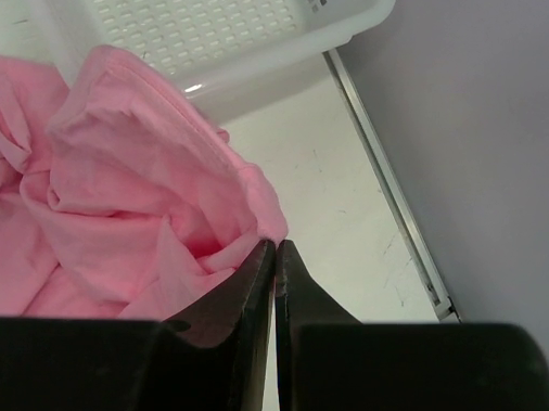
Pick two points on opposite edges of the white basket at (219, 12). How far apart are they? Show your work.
Real size ≈ 25.1 cm
Opposite edges: (34, 15), (386, 15)
Size in the image = 386 − 34 = 352 px
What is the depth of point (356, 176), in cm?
44.0
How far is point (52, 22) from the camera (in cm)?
26.2
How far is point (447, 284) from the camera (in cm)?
51.1
